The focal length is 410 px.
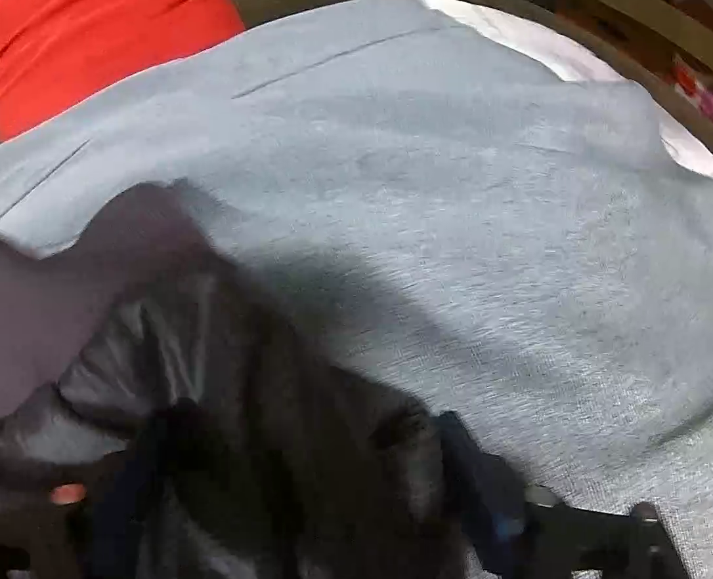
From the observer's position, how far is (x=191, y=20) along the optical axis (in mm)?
393

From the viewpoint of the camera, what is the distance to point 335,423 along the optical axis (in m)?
0.10

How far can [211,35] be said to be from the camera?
1.340ft

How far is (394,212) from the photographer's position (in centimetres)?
16.0

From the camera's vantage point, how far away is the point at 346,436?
0.327ft

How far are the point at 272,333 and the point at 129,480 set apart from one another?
0.06 metres

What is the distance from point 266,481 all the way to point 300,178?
130 millimetres

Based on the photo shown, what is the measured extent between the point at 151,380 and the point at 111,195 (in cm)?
15.9

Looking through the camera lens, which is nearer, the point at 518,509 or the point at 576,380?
the point at 518,509

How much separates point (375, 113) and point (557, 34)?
8.53 inches

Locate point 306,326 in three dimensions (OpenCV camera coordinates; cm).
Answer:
(-1.8, 1.4, 14.6)

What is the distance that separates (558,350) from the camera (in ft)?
0.42

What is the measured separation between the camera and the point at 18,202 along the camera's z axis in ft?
0.83

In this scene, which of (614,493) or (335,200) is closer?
(614,493)

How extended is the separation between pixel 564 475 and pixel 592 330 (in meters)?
0.05

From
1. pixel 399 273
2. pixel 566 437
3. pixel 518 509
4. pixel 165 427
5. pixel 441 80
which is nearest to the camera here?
pixel 518 509

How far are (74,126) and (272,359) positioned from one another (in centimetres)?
36.2

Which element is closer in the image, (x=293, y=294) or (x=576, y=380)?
(x=576, y=380)

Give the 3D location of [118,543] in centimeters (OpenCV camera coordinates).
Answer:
(-4.4, 4.9, 5.5)

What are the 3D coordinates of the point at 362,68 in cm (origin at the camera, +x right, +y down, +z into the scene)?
(0.8, -15.0, 24.4)

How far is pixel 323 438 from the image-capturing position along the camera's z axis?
0.323 ft

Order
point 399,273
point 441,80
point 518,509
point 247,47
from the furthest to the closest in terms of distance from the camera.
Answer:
1. point 247,47
2. point 441,80
3. point 399,273
4. point 518,509

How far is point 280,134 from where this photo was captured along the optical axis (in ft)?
0.62
